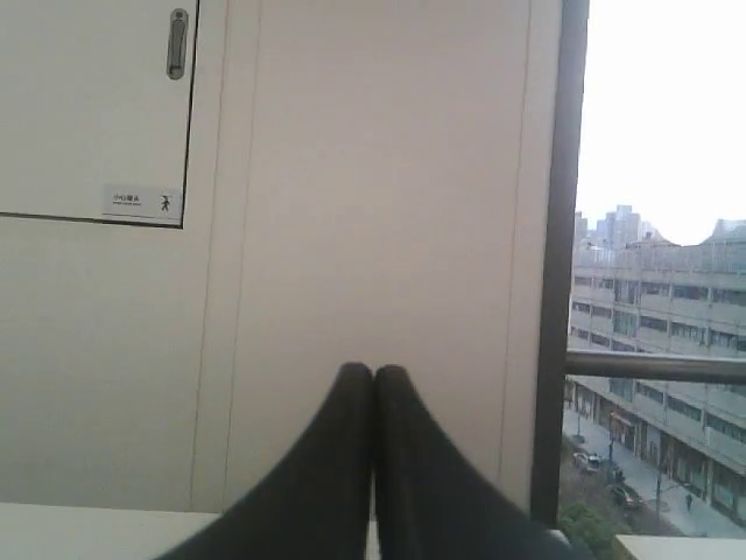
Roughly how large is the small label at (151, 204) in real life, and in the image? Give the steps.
Physical size ~ 10.1 cm
Opposite edges: (104, 201), (180, 207)
Apparent size = sqrt((180 - 104)**2 + (207 - 201)**2) = 76 px
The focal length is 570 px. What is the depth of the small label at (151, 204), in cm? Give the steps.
Distance from the camera = focal length * physical size / apparent size = 570 * 10.1 / 76 = 75.8 cm
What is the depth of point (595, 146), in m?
0.85
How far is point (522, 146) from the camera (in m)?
0.80
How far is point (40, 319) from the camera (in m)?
0.78
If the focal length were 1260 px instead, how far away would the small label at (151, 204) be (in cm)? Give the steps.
Distance from the camera = focal length * physical size / apparent size = 1260 * 10.1 / 76 = 167.4 cm
